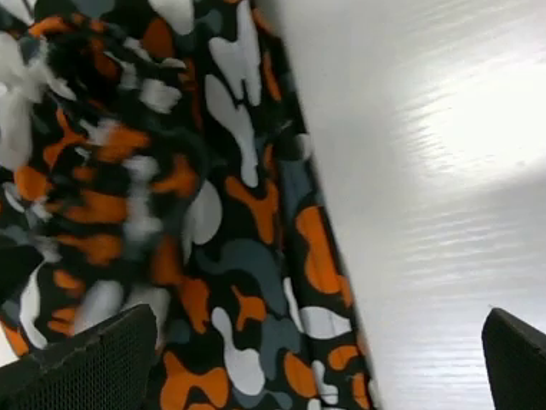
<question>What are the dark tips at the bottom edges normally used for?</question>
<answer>Gripping and picking things up.</answer>
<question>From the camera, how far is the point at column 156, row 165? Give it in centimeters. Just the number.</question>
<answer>28.7</answer>
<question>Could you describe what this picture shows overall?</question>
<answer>A dark cloth with a blobby, camouflage-like print in orange, white and grey lies on a smooth, pale surface. Light reflects brightly off the surface on the right. Dark, textured gripper tips poke into the view at the lower left and right edges.</answer>
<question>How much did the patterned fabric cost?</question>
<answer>Can't tell from the photo.</answer>
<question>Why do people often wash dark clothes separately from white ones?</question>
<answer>Dye from dark clothes can run and stain the white ones.</answer>
